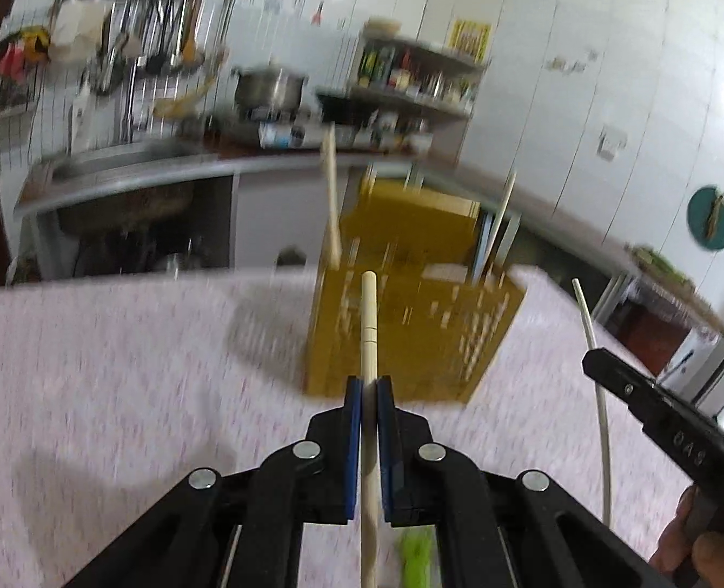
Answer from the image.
**Question:** What's the as-the-crow-flies distance from point (583, 195) to point (600, 469)? (Unit: meters)
**Answer:** 1.71 metres.

**Question:** Where in the image can you see a wooden chopstick?
**Answer:** (369, 318)

